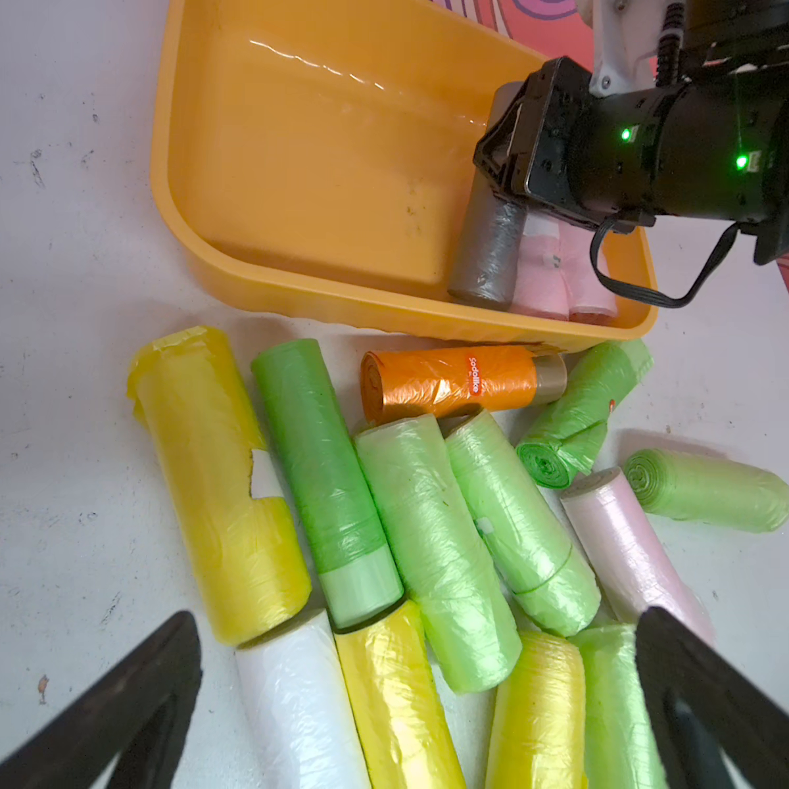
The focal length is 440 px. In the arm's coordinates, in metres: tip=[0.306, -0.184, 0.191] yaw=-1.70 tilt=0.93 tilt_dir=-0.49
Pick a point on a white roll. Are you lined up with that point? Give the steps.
White roll: pixel (294, 694)
Where the gripper would land if lowered vertically: (291, 605)
Offset right in the image ≈ 0.006 m
Offset up in the image ≈ -0.036 m
Image right, in the arm's axes = (cos(yaw), sin(yaw)) = (cos(-1.70), sin(-1.70)) = (-0.129, -0.992)
Image up, in the arm's axes = (-sin(yaw), cos(yaw)) = (0.992, -0.129)
Move = offset right · image right + offset up · image up = 0.006 · (-0.129, -0.992) + (-0.036) · (0.992, -0.129) = (-0.036, -0.001) m
New position = tip + move = (0.306, -0.184) + (-0.036, -0.001) = (0.270, -0.185) m
Distance to move = √((-0.036)² + (-0.001)²) = 0.036 m
Lined up (within 0.02 m)? 0.036 ≥ 0.02, so no
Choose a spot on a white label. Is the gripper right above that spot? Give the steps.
White label: pixel (263, 480)
Where the gripper would land if lowered vertically: (291, 605)
Offset right in the image ≈ -0.019 m
Offset up in the image ≈ 0.054 m
Image right, in the arm's axes = (cos(yaw), sin(yaw)) = (cos(-1.70), sin(-1.70)) = (-0.129, -0.992)
Image up, in the arm's axes = (-sin(yaw), cos(yaw)) = (0.992, -0.129)
Move = offset right · image right + offset up · image up = -0.019 · (-0.129, -0.992) + 0.054 · (0.992, -0.129) = (0.056, 0.012) m
New position = tip + move = (0.306, -0.184) + (0.056, 0.012) = (0.362, -0.172) m
Distance to move = √(0.056² + 0.012²) = 0.057 m
Lined up (within 0.02 m)? 0.057 ≥ 0.02, so no
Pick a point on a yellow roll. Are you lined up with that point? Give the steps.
Yellow roll: pixel (185, 387)
Where the gripper would land if lowered vertically: (291, 605)
Offset right in the image ≈ -0.060 m
Offset up in the image ≈ 0.092 m
Image right, in the arm's axes = (cos(yaw), sin(yaw)) = (cos(-1.70), sin(-1.70)) = (-0.129, -0.992)
Image up, in the arm's axes = (-sin(yaw), cos(yaw)) = (0.992, -0.129)
Move = offset right · image right + offset up · image up = -0.060 · (-0.129, -0.992) + 0.092 · (0.992, -0.129) = (0.099, 0.048) m
New position = tip + move = (0.306, -0.184) + (0.099, 0.048) = (0.405, -0.136) m
Distance to move = √(0.099² + 0.048²) = 0.110 m
Lined up (within 0.02 m)? 0.110 ≥ 0.02, so no
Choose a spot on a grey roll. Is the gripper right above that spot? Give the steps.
Grey roll: pixel (483, 272)
Where the gripper would land if lowered vertically: (291, 605)
Offset right in the image ≈ 0.116 m
Offset up in the image ≈ 0.203 m
Image right, in the arm's axes = (cos(yaw), sin(yaw)) = (cos(-1.70), sin(-1.70)) = (-0.129, -0.992)
Image up, in the arm's axes = (-sin(yaw), cos(yaw)) = (0.992, -0.129)
Move = offset right · image right + offset up · image up = 0.116 · (-0.129, -0.992) + 0.203 · (0.992, -0.129) = (0.186, -0.141) m
New position = tip + move = (0.306, -0.184) + (0.186, -0.141) = (0.492, -0.325) m
Distance to move = √(0.186² + (-0.141)²) = 0.233 m
Lined up (within 0.02 m)? 0.233 ≥ 0.02, so no
